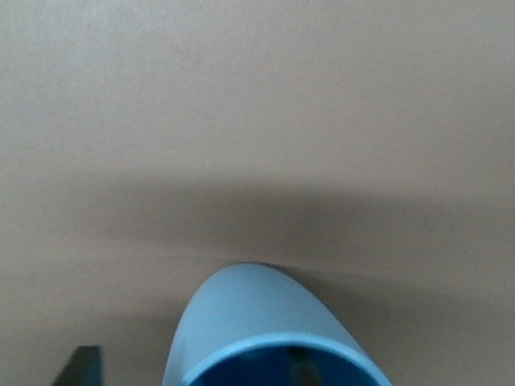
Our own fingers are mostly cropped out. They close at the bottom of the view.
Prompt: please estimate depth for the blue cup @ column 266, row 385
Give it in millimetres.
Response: 235

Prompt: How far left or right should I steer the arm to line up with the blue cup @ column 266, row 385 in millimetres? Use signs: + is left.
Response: -30

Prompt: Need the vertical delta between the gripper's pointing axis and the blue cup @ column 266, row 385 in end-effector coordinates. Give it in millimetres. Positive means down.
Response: +39

